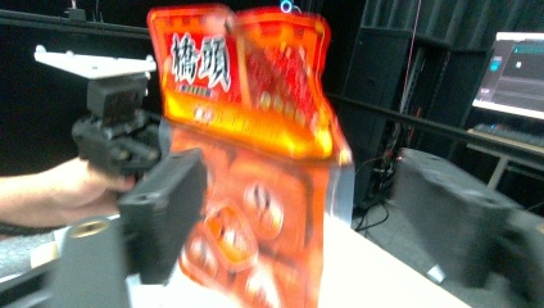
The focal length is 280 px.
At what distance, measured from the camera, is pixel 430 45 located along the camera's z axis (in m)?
1.70

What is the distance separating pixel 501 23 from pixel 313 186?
7.103 feet

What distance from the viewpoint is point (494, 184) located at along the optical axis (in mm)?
1402

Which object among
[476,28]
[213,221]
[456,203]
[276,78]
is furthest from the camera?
[476,28]

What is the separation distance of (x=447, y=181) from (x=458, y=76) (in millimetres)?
1850

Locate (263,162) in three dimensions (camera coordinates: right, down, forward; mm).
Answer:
(-5, 6, 187)

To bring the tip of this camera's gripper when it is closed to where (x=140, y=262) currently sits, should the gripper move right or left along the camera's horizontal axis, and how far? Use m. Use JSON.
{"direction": "left", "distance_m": 0.041}

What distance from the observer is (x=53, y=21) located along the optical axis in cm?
86.8

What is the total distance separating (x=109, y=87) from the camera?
25.0cm

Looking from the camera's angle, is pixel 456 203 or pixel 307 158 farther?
pixel 307 158

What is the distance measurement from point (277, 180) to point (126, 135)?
0.535ft

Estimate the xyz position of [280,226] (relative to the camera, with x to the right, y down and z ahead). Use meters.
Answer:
(0.006, 0.050, 0.191)

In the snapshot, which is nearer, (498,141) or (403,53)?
(498,141)

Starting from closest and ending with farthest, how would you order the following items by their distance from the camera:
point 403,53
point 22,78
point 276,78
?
point 276,78 < point 22,78 < point 403,53

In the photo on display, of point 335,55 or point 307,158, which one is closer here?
point 307,158

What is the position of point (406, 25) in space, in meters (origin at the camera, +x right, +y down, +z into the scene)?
(0.978, -0.934, 2.011)

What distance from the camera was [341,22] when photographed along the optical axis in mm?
1471

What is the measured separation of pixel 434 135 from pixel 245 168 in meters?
1.88

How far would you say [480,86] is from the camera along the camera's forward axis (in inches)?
54.30

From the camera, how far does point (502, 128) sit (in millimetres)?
1322

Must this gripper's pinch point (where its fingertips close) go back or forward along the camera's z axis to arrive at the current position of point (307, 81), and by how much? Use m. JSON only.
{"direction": "forward", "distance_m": 0.049}

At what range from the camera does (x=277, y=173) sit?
7.20 inches

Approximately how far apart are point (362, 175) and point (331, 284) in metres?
1.32

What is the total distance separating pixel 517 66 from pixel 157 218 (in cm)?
172.7

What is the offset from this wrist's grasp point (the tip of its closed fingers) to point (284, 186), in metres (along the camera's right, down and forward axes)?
(0.000, 0.015, 0.069)

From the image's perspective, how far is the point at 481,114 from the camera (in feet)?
4.60

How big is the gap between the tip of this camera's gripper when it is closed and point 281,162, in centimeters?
6.7
